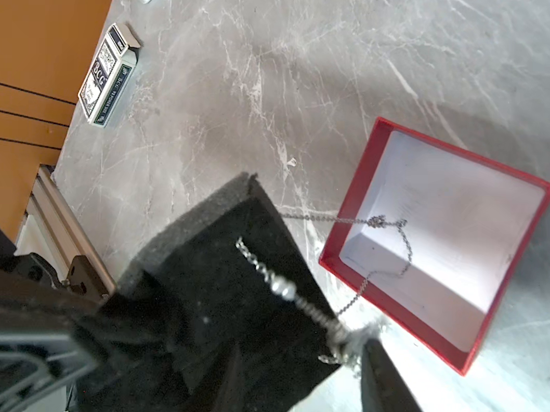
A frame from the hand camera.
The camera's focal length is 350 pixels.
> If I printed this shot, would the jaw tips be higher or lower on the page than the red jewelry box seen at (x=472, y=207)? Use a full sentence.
In the shot, the jaw tips appear lower than the red jewelry box seen at (x=472, y=207).
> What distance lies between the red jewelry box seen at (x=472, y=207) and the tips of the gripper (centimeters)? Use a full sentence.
The distance from the fingertips to the red jewelry box is 12.4 cm.
